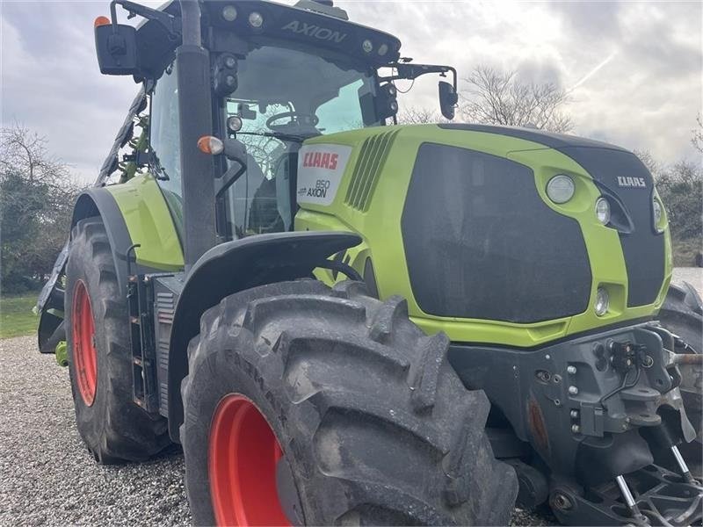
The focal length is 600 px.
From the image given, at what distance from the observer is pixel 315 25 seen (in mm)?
3100

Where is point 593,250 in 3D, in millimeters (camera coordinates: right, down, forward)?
(846, -45, 2098)

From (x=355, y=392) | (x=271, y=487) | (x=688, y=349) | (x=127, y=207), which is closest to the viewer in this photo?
(x=355, y=392)

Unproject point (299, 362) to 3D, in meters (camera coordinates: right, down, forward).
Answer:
(-0.16, 0.29, 1.78)

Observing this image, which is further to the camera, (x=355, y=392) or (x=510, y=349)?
(x=510, y=349)

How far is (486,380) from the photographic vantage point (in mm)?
2207

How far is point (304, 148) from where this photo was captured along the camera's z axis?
9.67 ft

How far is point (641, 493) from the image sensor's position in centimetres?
249

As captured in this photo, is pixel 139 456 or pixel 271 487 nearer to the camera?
pixel 271 487

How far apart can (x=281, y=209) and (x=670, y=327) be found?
208cm

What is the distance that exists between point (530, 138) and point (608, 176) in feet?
1.03

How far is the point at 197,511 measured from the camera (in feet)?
7.62

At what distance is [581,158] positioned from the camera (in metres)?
2.18

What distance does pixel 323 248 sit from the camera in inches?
91.7

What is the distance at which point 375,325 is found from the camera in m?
1.86

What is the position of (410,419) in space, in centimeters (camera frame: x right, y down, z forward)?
(16, 43, 164)

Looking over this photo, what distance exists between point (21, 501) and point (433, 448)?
2952 millimetres

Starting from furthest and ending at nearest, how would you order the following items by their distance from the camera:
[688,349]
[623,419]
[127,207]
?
[127,207], [688,349], [623,419]

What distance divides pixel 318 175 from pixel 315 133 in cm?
40

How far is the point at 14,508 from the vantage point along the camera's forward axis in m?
3.38

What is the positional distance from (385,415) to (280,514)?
1003mm

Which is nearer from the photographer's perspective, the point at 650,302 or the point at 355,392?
the point at 355,392

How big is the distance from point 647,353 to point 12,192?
839 inches
